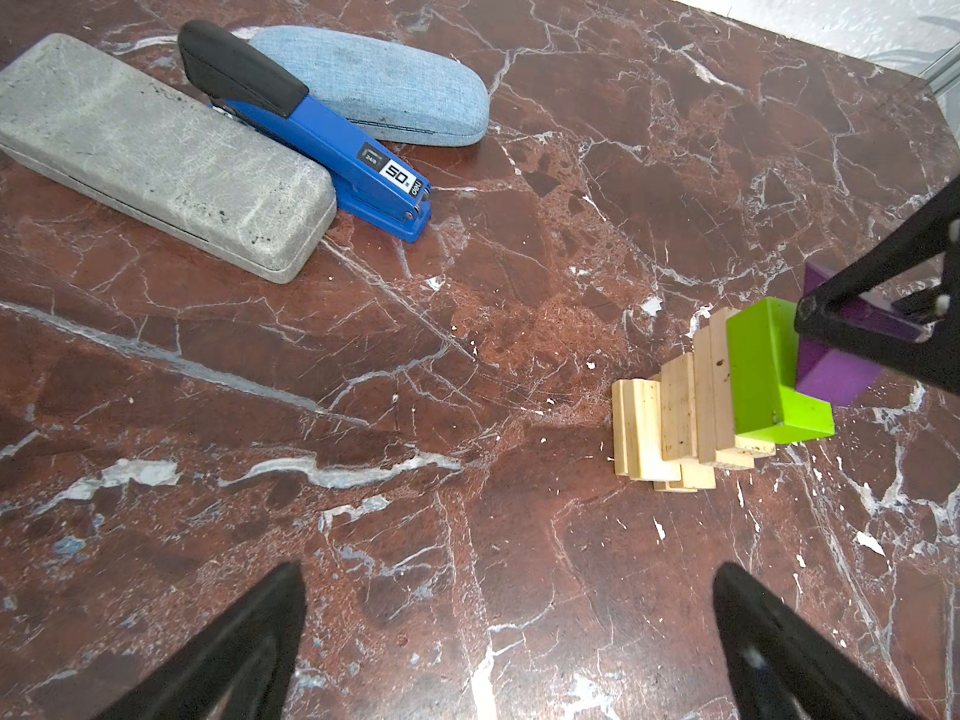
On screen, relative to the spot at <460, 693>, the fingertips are higher.
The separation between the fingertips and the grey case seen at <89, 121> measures 30.4 centimetres.
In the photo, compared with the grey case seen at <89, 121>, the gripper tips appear lower.
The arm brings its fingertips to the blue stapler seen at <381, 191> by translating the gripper 7.9 centimetres to the left, 6.2 centimetres up and 20.9 centimetres forward.
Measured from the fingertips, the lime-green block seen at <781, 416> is 15.0 centimetres away.
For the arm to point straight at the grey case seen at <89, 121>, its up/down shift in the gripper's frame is 9.7 centimetres up.
